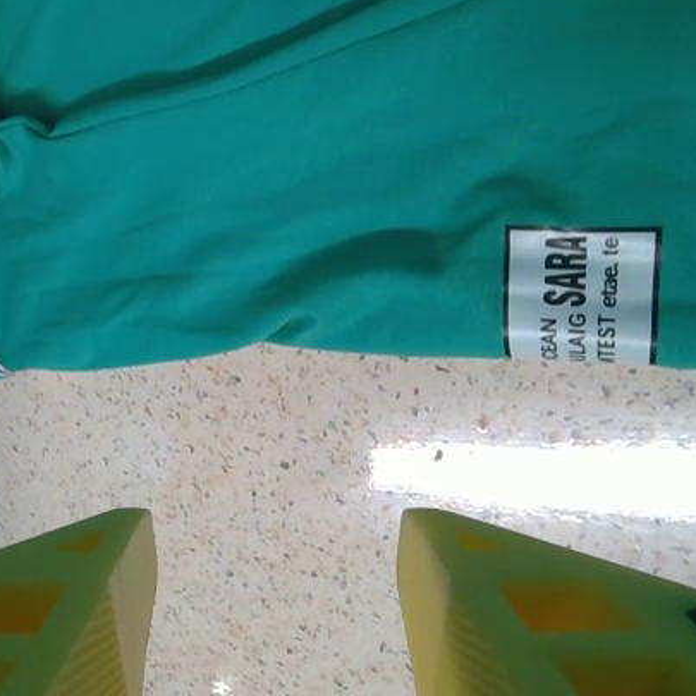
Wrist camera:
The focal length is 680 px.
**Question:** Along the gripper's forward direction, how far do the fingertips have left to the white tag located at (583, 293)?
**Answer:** Roughly 0.083 m

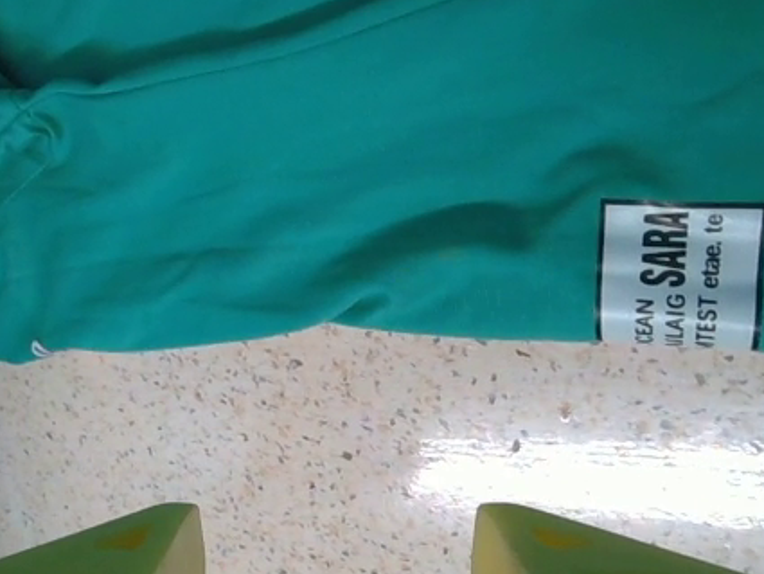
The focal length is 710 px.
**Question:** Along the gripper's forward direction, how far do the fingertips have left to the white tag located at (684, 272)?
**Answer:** Roughly 0.082 m

